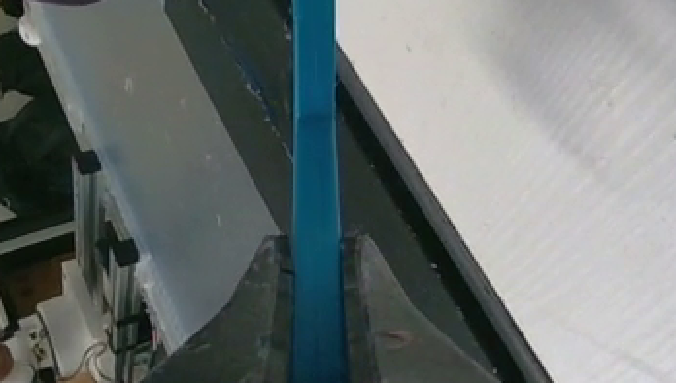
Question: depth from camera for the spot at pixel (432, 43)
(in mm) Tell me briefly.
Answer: The camera sees the spot at pixel (432, 43) at a depth of 324 mm.

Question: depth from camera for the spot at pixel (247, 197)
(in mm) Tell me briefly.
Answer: The camera sees the spot at pixel (247, 197) at a depth of 555 mm.

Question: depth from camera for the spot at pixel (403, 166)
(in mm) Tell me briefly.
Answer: The camera sees the spot at pixel (403, 166) at a depth of 378 mm.

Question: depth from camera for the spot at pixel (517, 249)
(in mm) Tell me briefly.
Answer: The camera sees the spot at pixel (517, 249) at a depth of 315 mm.

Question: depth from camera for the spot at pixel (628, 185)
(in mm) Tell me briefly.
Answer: The camera sees the spot at pixel (628, 185) at a depth of 258 mm.

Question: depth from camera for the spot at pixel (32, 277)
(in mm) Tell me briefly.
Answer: The camera sees the spot at pixel (32, 277) at a depth of 2830 mm.

